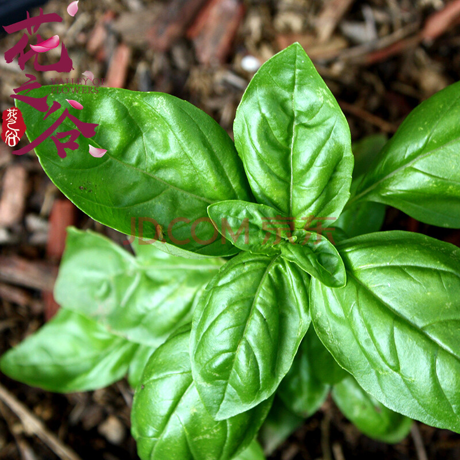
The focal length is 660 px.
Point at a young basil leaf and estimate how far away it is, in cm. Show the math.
Position in the image: (145, 164)
Endpoints: (17, 106), (248, 199)
Apparent size = √((248 - 17)² + (199 - 106)²) = 249 px
Physical size ≈ 6.5 cm
Depth = focal length × physical size / apparent size = 660 × 6.5 / 249 = 17.2 cm
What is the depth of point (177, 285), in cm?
21.6
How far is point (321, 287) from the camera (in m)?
0.172
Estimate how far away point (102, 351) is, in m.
0.243
